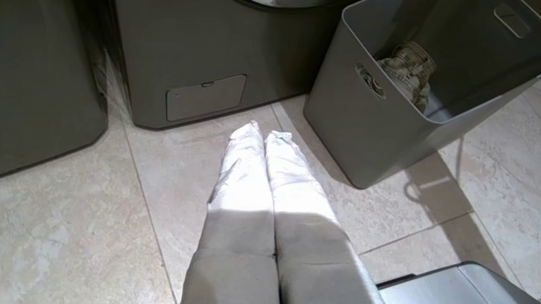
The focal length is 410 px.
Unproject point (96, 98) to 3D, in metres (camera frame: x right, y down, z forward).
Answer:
(-0.321, -0.099, 0.720)

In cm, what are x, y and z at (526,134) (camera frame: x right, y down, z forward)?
(62.2, -4.2, 107.2)

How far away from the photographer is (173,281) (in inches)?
28.56

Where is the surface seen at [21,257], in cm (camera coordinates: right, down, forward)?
(-45.3, 19.2, 68.8)

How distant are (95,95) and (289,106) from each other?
437 millimetres

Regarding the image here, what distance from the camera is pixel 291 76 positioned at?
34.75 inches

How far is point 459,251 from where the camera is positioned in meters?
0.877

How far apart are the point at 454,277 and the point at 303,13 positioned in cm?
47.0

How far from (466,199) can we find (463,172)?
0.222ft

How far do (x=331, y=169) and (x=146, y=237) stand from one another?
16.39 inches

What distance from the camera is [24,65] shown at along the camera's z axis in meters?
0.546

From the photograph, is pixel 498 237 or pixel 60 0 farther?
pixel 498 237

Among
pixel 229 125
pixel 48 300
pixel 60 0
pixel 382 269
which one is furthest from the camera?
pixel 229 125

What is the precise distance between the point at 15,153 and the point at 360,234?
2.238ft

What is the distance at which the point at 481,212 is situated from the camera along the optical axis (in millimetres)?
935

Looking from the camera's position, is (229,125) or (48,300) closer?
(48,300)

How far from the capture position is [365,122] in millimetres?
755

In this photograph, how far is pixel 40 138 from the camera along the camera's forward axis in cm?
70.0

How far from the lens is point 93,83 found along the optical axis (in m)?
0.691

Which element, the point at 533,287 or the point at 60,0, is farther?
the point at 533,287

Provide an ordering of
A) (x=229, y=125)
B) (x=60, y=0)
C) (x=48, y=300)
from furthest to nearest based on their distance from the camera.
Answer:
1. (x=229, y=125)
2. (x=48, y=300)
3. (x=60, y=0)

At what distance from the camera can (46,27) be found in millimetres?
520

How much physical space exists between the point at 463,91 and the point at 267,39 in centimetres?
51.0
